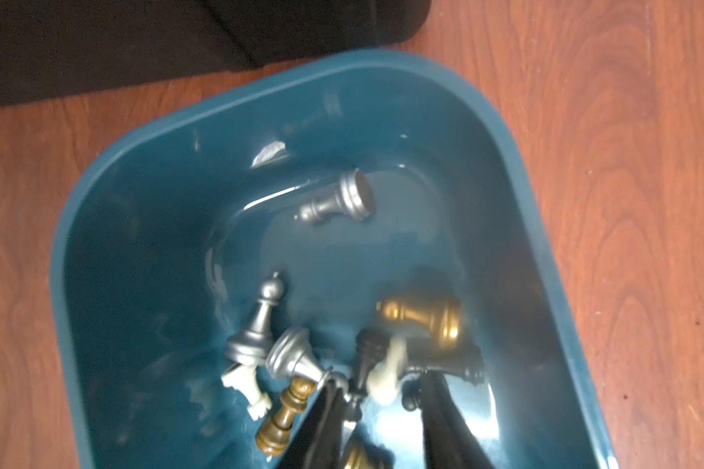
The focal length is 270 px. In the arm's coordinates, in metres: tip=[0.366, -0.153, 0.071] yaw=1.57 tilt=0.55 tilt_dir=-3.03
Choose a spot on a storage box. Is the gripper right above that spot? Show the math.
Storage box: pixel (109, 217)
Where the gripper would land: (392, 341)
Gap right in the picture ≈ -0.108 m
Gap up in the picture ≈ 0.056 m
Picture right, in the arm's axes = (cos(yaw), sin(yaw)) = (cos(1.57), sin(1.57)) = (0.001, 1.000)
Picture up, in the arm's axes = (-sin(yaw), cos(yaw)) = (-1.000, 0.001)
Move = gap right × picture right + gap up × picture up = -0.108 × (0.001, 1.000) + 0.056 × (-1.000, 0.001) = (-0.056, -0.108) m
Target = tip + move = (0.366, -0.153) + (-0.056, -0.108) = (0.310, -0.261) m
Length of the move = √((-0.056)² + (-0.108)²) = 0.122 m
Lined up (within 0.02 m)? 0.122 ≥ 0.02, so no
